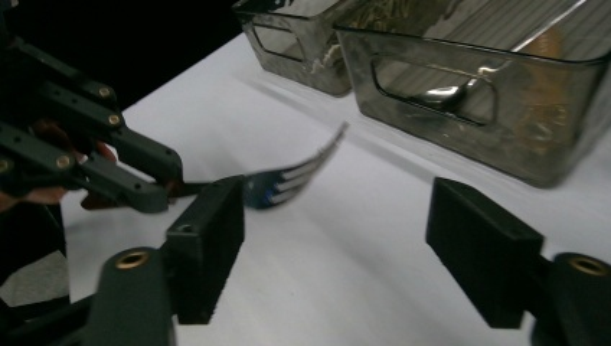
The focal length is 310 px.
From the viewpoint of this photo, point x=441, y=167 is 197 mm away.
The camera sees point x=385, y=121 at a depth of 239 mm.
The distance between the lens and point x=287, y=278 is 186 mm.
